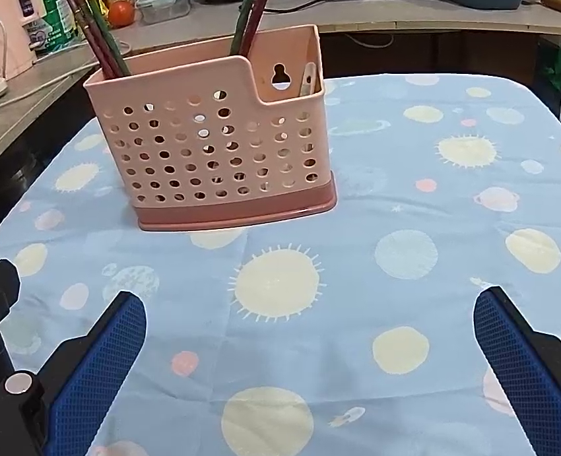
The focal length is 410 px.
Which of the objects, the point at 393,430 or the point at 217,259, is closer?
the point at 393,430

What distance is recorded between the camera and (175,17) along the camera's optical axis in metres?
0.897

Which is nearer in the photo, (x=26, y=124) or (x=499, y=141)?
(x=499, y=141)

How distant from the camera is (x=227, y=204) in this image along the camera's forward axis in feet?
1.132

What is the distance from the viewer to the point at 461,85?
0.503 metres

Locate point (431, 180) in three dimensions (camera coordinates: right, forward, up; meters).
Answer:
(0.139, 0.357, 0.042)

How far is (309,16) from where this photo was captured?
74.7 cm

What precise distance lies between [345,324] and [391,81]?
394mm

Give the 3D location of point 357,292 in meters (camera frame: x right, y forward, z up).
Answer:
(0.053, 0.281, -0.046)

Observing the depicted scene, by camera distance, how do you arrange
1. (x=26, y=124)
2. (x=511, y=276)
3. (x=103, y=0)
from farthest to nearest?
(x=103, y=0) → (x=26, y=124) → (x=511, y=276)

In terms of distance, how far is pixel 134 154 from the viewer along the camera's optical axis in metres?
0.319

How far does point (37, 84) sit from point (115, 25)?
0.439 meters

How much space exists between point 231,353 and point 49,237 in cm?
25.2

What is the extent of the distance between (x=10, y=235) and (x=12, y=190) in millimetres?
311

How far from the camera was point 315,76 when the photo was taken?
0.319 metres

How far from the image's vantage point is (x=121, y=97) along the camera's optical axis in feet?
0.923

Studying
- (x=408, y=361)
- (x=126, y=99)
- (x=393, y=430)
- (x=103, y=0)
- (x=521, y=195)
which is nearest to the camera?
(x=393, y=430)

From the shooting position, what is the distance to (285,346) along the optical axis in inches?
10.26

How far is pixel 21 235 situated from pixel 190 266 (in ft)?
0.746

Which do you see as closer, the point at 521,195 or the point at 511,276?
the point at 511,276

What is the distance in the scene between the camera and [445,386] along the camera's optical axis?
0.710 feet

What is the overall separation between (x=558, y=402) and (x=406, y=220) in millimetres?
274

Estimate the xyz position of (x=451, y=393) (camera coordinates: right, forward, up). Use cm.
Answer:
(9.7, 21.2, -10.0)
